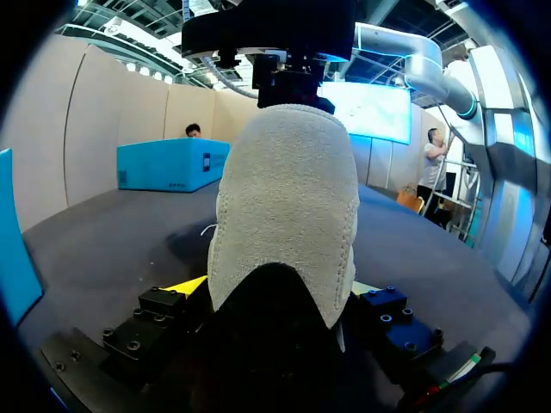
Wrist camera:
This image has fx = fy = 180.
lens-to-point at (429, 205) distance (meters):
1.3
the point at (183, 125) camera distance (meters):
2.1
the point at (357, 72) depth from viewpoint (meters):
2.9
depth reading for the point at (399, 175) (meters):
1.9
